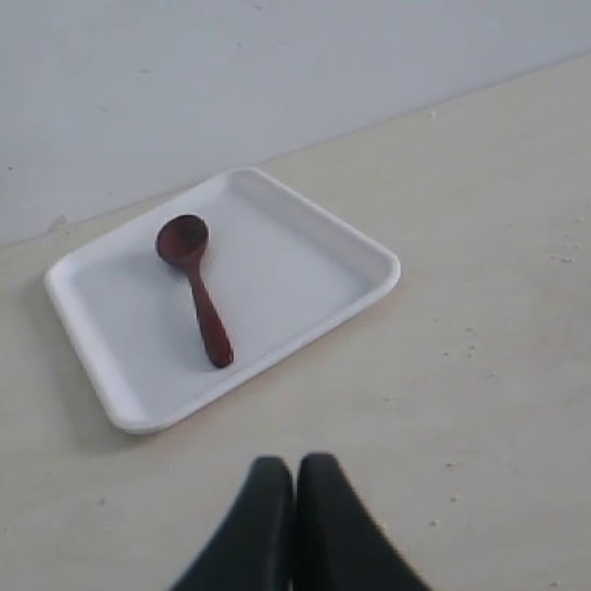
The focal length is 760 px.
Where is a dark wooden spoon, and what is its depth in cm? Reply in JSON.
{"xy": [183, 239], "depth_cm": 57.7}
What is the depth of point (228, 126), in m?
0.660
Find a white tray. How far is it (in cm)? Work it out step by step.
Position in the image: (290, 269)
Opposite edges: (82, 360), (339, 221)
Span in the image = √((339 − 82)² + (360 − 221)²) = 292 px
Actual span ≈ 19.9 cm
Distance from the camera = focal length × actual span / span in the image = 760 × 19.9 / 292 = 51.8 cm
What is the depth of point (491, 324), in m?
0.417
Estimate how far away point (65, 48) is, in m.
0.609
